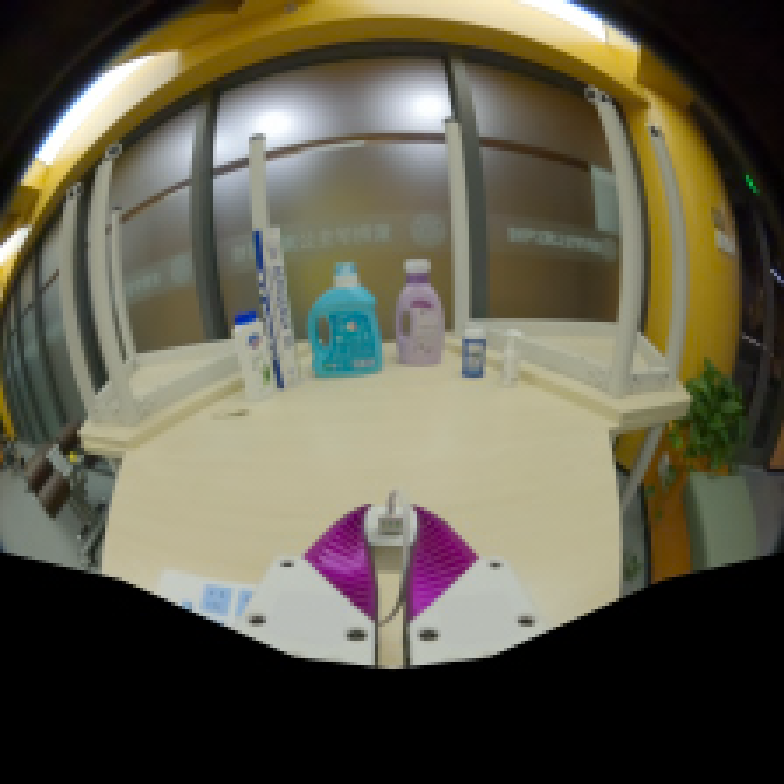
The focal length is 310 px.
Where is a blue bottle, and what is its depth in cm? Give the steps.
Pixel: (351, 348)
Edges: (309, 320), (376, 320)
Span in pixels = 376 - 309 = 67 px
Actual span ≈ 16.6 cm
Distance = focal length × actual span / span in pixels = 310 × 16.6 / 67 = 76.8 cm
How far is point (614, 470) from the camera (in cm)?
37.5
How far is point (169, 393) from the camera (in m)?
0.615
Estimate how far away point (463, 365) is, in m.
0.714
